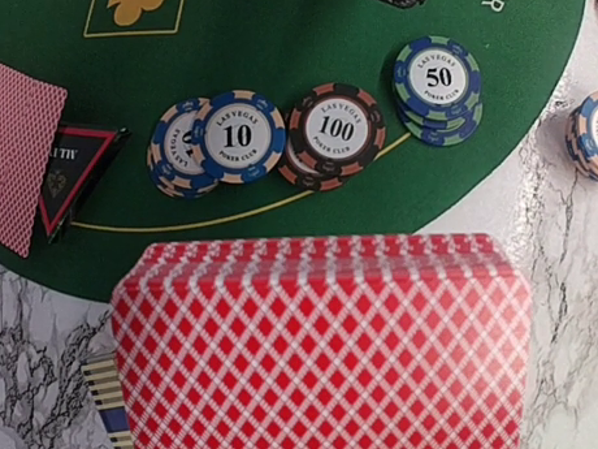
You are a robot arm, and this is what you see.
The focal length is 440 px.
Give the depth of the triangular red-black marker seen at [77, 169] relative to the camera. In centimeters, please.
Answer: Approximately 19.2 cm.
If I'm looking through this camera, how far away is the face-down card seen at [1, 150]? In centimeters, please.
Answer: Approximately 19.8 cm.
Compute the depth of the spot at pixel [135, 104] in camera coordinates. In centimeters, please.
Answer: Approximately 20.0 cm.
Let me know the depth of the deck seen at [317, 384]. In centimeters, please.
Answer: Approximately 5.9 cm.
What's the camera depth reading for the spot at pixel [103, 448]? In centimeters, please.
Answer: Approximately 20.6 cm.
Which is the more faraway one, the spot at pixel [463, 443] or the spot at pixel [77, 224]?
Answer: The spot at pixel [77, 224].
